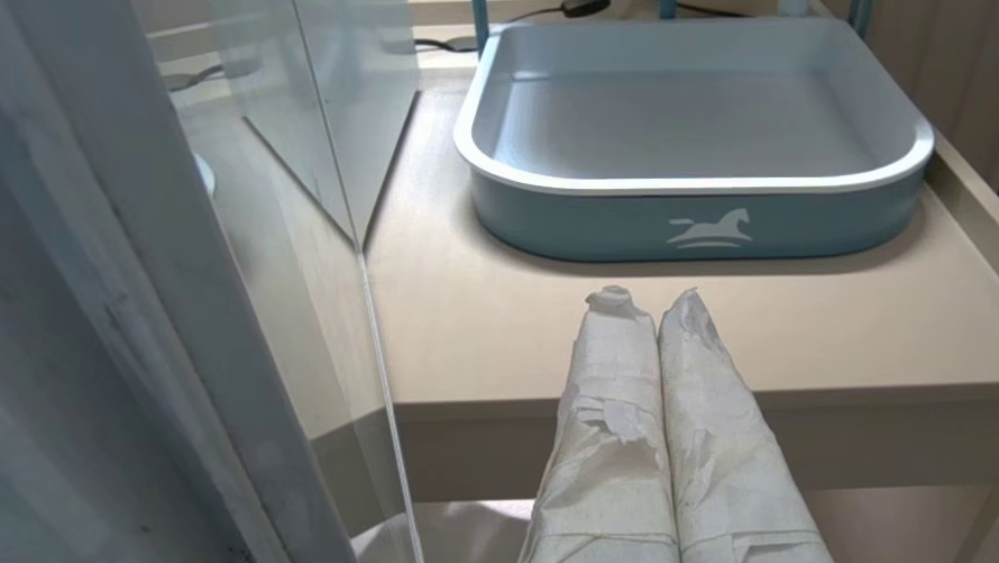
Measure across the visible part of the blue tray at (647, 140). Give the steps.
Actual size ≈ 34.0 cm
Opposite edges: (456, 148), (932, 129)
Size in the image = √((932 − 456)² + (148 − 129)²) = 476 px
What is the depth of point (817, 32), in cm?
71.6
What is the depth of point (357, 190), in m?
0.504
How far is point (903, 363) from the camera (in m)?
0.424
